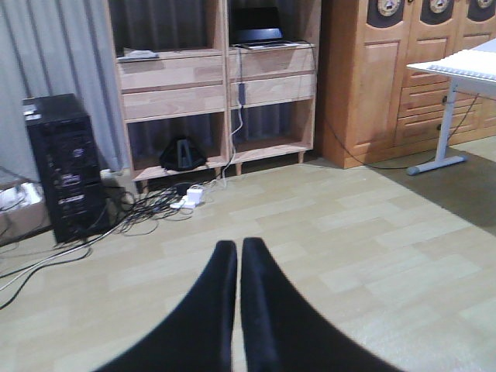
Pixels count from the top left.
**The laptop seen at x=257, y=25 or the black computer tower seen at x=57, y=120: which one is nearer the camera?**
The black computer tower.

